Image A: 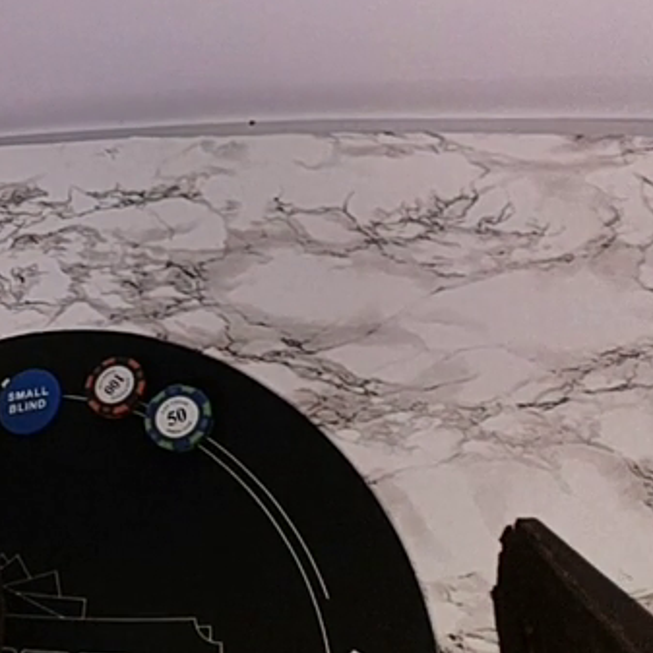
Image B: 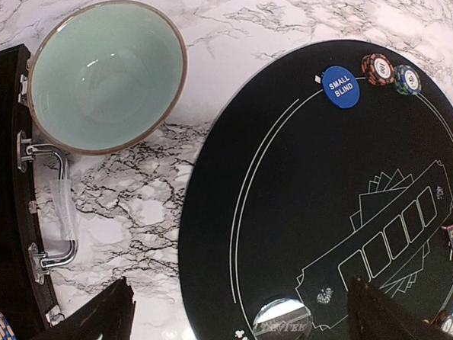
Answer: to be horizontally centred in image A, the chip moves right.
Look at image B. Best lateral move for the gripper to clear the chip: left.
